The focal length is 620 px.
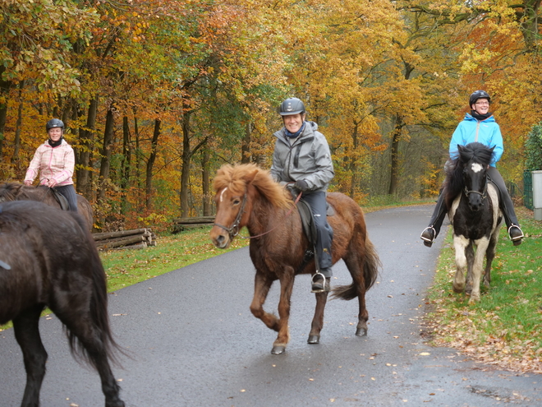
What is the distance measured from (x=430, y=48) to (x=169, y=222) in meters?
22.6

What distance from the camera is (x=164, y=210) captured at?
39094mm

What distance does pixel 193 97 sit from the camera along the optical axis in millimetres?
26078

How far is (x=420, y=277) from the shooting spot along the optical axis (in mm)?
11805

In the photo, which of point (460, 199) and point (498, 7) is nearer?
point (460, 199)

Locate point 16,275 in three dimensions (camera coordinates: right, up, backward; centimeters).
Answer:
(-191, -54, -464)

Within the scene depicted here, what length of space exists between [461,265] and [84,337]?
18.3 feet

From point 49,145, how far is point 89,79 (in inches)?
363

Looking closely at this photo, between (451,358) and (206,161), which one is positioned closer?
(451,358)

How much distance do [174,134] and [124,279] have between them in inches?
957

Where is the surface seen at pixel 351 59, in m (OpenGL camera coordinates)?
(4.22, 7.50, -32.31)

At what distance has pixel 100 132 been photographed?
26594mm

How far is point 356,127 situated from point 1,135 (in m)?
24.3

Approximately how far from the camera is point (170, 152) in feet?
120

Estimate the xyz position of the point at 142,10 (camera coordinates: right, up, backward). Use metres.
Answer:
(-2.98, 4.47, -14.35)

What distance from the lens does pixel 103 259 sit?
1628 centimetres

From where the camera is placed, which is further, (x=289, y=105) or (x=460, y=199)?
(x=460, y=199)

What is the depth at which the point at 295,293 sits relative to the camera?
33.7ft

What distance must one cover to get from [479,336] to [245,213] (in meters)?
3.11

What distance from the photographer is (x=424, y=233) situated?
938cm

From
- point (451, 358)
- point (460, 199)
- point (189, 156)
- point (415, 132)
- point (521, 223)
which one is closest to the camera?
point (451, 358)

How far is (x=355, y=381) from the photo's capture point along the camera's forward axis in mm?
5707

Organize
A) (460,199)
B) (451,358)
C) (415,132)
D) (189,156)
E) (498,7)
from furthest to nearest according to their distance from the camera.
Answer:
(415,132), (189,156), (498,7), (460,199), (451,358)
